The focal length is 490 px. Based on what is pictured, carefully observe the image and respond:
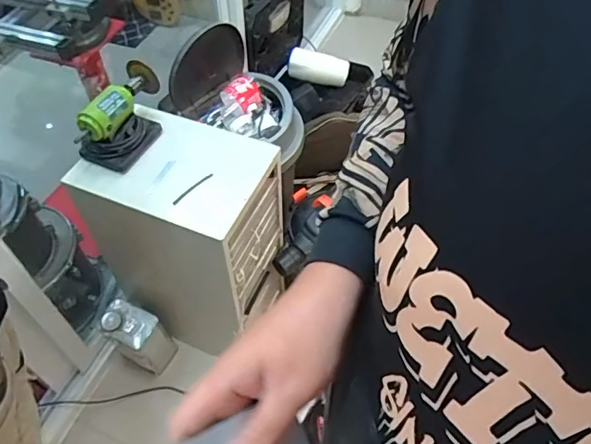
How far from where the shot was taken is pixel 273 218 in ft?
4.009

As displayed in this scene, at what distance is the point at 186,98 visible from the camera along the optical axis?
1342 mm

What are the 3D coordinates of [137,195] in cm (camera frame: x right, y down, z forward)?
(-32.8, -5.5, 99.2)

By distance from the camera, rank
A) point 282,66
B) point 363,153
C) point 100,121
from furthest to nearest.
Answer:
point 282,66, point 100,121, point 363,153

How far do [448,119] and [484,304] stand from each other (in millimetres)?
87

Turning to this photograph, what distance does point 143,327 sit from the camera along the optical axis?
1.330 m

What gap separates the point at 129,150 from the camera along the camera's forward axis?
1044 mm

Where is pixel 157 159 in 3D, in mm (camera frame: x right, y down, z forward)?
(-308, -139, 1064)

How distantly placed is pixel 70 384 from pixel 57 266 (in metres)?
0.352

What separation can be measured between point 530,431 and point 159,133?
3.357 ft

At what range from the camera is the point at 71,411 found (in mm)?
1374

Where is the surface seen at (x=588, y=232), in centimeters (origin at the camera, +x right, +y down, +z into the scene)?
(11.1, 0.4, 19.0)

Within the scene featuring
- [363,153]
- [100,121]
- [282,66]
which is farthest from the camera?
[282,66]

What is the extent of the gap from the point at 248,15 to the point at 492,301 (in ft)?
5.061

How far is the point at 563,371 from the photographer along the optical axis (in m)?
0.200

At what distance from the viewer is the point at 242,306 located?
123.9cm

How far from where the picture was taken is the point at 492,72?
0.214 metres

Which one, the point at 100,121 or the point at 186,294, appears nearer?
the point at 100,121

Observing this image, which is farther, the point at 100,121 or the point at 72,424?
the point at 72,424

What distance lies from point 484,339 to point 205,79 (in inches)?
48.64

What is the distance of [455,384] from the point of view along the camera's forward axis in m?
0.241

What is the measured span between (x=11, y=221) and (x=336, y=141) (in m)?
1.043

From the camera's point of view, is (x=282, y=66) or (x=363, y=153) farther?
(x=282, y=66)
